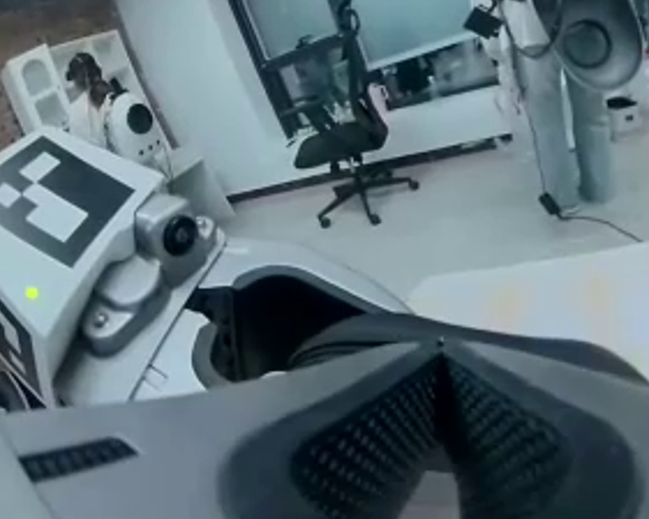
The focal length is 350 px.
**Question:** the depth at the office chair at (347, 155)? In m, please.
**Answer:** 1.92

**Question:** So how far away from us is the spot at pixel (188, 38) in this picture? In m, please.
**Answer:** 2.52

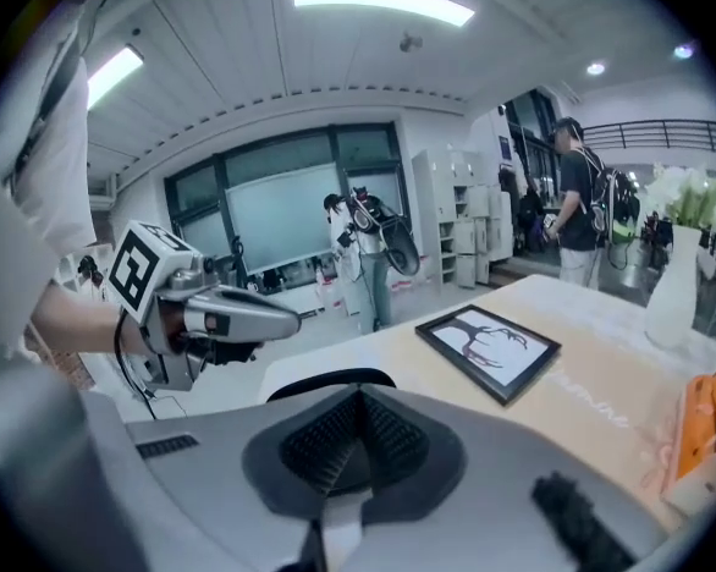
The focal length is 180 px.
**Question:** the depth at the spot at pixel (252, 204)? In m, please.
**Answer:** 2.26

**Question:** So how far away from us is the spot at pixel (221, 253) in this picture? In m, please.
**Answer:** 2.28

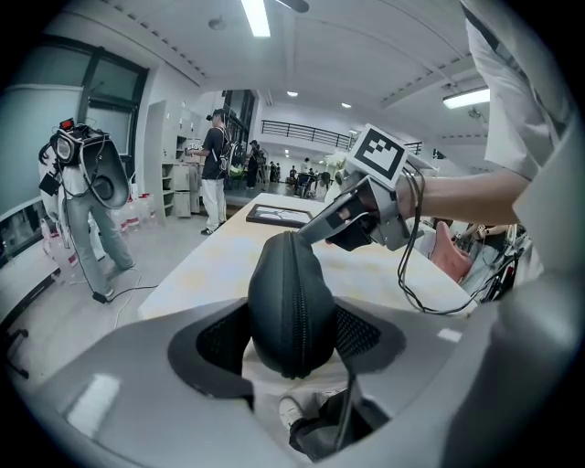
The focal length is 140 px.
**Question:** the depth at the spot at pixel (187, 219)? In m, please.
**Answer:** 1.98

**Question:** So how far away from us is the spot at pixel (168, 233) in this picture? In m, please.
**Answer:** 1.51

